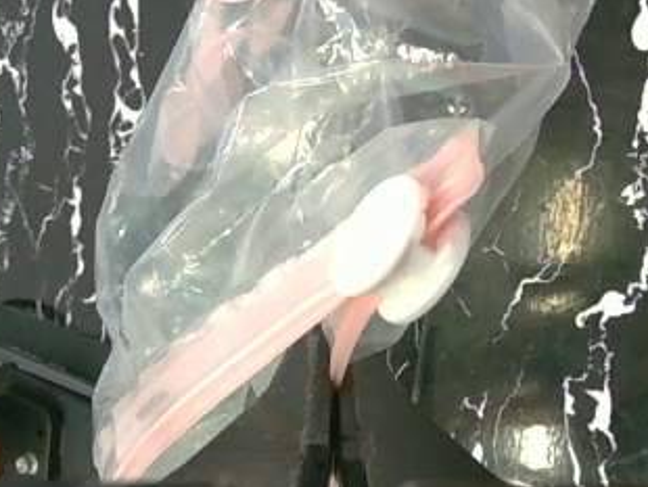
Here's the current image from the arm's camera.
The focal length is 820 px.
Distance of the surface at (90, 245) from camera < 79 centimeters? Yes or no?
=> yes
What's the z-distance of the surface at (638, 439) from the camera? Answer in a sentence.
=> The camera is separated from the surface at (638, 439) by 29.1 centimeters.
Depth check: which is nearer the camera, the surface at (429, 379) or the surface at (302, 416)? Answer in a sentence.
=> Checking the surface at (429, 379) against the surface at (302, 416), the one with less depth is the surface at (302, 416).
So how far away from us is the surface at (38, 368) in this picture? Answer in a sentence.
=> In camera coordinates, the surface at (38, 368) has a depth of 51.0 centimeters.
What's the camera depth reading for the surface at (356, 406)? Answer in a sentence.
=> The range from the camera to the surface at (356, 406) is 10.4 centimeters.
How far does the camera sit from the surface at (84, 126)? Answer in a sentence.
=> The surface at (84, 126) has a depth from the camera of 48.1 centimeters.
